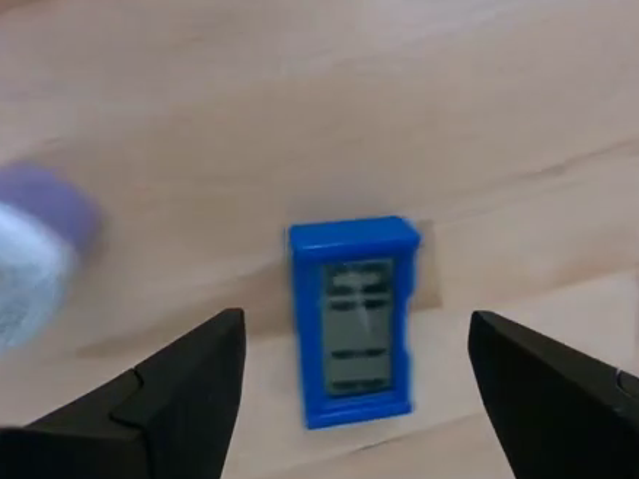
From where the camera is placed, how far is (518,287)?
0.525ft

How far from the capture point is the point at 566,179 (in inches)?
5.81

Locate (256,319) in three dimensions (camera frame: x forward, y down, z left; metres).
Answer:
(0.146, 0.025, 0.020)

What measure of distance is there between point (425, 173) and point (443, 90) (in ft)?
0.08

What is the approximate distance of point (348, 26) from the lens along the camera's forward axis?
0.12 meters

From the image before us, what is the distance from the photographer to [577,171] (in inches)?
5.78

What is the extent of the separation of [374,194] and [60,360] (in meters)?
0.11

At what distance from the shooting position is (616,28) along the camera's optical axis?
0.432ft

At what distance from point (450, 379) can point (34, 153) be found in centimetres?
14.9

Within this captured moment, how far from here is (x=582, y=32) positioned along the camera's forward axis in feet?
0.43

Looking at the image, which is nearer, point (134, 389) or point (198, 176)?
point (134, 389)

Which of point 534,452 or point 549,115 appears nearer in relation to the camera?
point 534,452

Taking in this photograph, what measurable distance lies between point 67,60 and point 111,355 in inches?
3.31

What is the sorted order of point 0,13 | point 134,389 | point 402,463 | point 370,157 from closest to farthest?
1. point 134,389
2. point 0,13
3. point 370,157
4. point 402,463

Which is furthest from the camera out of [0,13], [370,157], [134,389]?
[370,157]

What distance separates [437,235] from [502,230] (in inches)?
0.87

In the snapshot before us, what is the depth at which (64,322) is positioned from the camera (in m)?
0.13

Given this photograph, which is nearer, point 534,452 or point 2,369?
point 534,452

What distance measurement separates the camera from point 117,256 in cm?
13.0

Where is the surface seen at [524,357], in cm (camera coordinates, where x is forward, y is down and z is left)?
(8.1, 2.0, -3.5)

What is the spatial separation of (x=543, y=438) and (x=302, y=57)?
0.10 meters

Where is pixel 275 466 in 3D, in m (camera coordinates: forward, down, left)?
(0.172, 0.084, 0.016)

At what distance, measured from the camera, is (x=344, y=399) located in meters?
0.14
